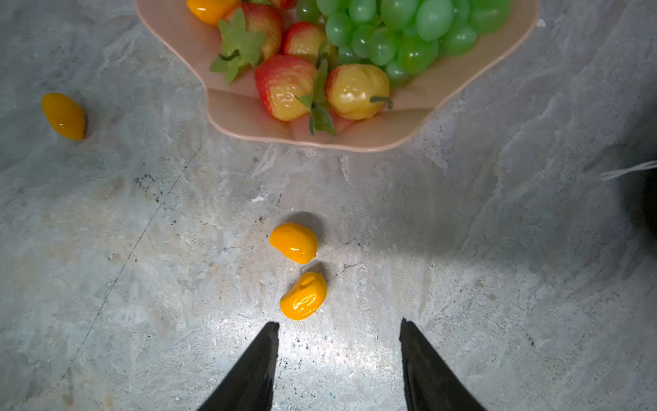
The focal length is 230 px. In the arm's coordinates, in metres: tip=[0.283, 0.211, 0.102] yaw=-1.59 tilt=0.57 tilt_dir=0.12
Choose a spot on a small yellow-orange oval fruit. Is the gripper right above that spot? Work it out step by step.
Small yellow-orange oval fruit: pixel (302, 300)
Spot straight below the gripper: (345, 281)
Error right in the image ≈ -0.032 m
Error up in the image ≈ -0.010 m
Image right, in the arm's axes = (cos(yaw), sin(yaw)) = (cos(-1.59), sin(-1.59)) = (-0.019, -1.000)
Image up, in the arm's axes = (-sin(yaw), cos(yaw)) = (1.000, -0.019)
Move = error right · image right + error up · image up = -0.032 · (-0.019, -1.000) + (-0.010) · (1.000, -0.019) = (-0.009, 0.032) m
Goal = tip + move = (0.283, 0.211) + (-0.009, 0.032) = (0.274, 0.243) m
Length of the move = √((-0.009)² + 0.032²) = 0.033 m
Lined up (within 0.02 m)? 0.033 ≥ 0.02, so no
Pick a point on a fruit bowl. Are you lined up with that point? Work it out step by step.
Fruit bowl: pixel (238, 114)
Spot straight below the gripper: (345, 281)
Error right in the image ≈ -0.067 m
Error up in the image ≈ 0.110 m
Image right, in the arm's axes = (cos(yaw), sin(yaw)) = (cos(-1.59), sin(-1.59)) = (-0.019, -1.000)
Image up, in the arm's axes = (-sin(yaw), cos(yaw)) = (1.000, -0.019)
Move = error right · image right + error up · image up = -0.067 · (-0.019, -1.000) + 0.110 · (1.000, -0.019) = (0.111, 0.065) m
Goal = tip + move = (0.283, 0.211) + (0.111, 0.065) = (0.394, 0.276) m
Length of the move = √(0.111² + 0.065²) = 0.129 m
Lined up (within 0.02 m)? 0.129 ≥ 0.02, so no
